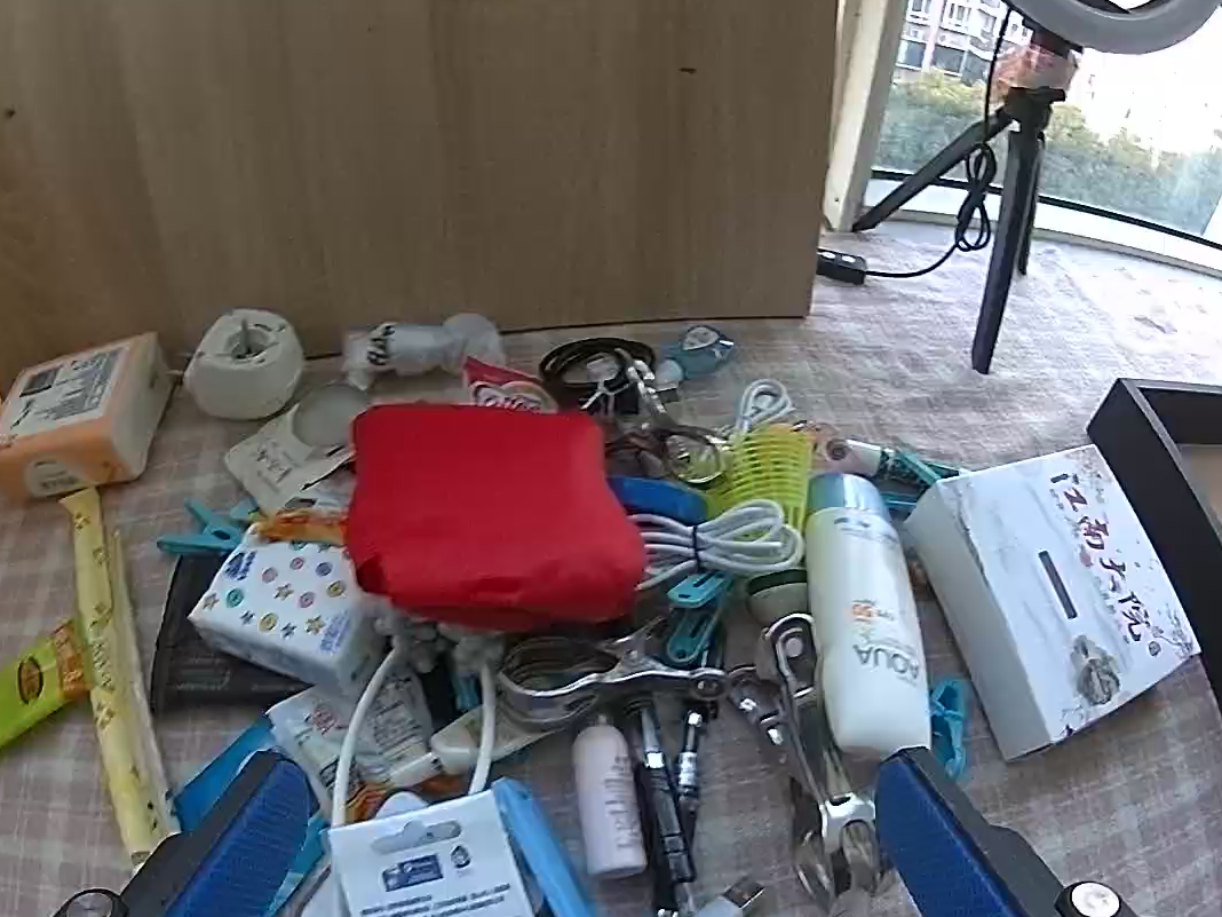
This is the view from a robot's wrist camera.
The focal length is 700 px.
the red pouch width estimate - 0.099 meters
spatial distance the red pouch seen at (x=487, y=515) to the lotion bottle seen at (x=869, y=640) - 0.136 meters
